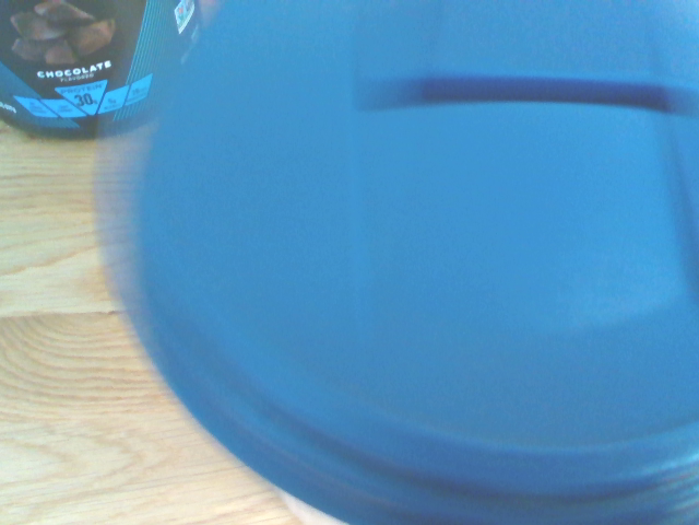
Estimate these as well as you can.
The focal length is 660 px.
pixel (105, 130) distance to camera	13.9 inches.
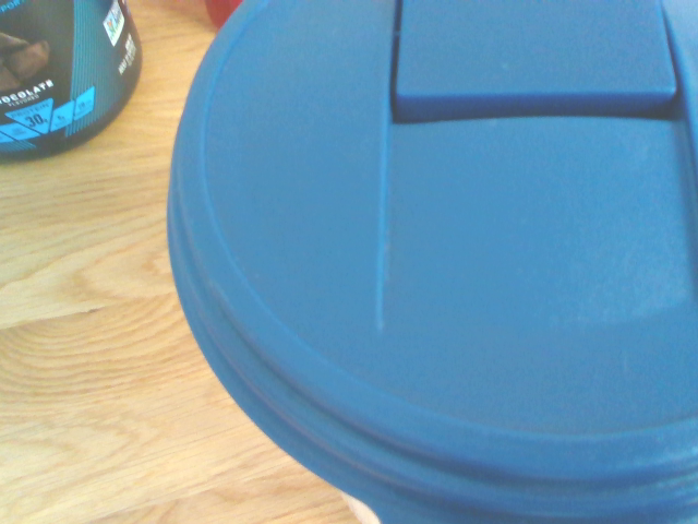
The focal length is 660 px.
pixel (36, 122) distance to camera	13.8 inches.
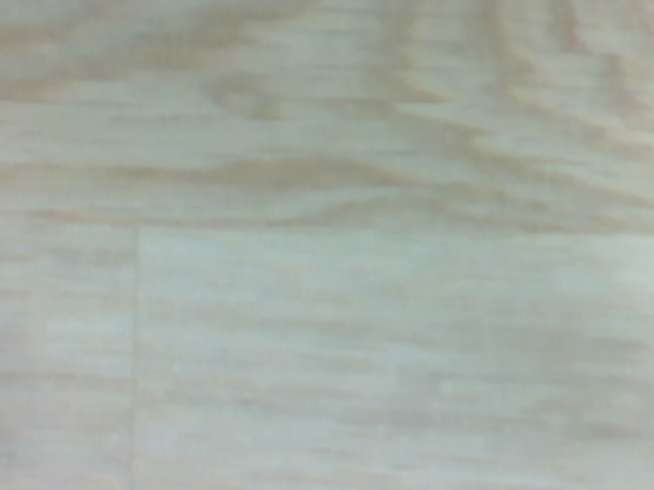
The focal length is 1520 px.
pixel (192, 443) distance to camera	8.1 inches.
